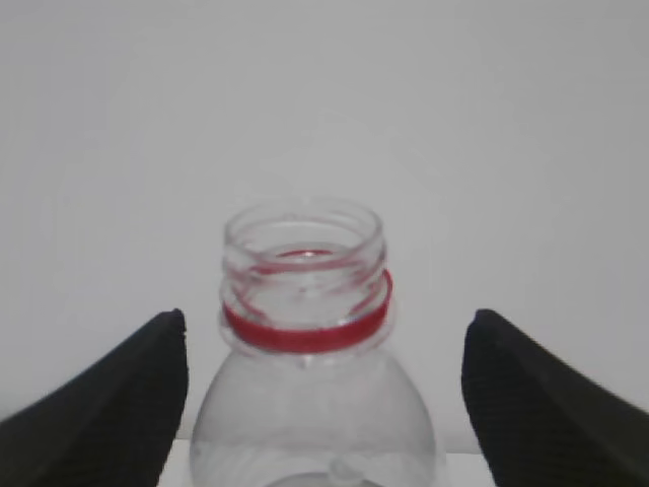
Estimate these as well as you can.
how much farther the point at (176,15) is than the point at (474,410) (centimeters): 13.6
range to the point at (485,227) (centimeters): 27.0
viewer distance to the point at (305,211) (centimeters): 28.0
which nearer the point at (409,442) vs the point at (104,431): point at (104,431)
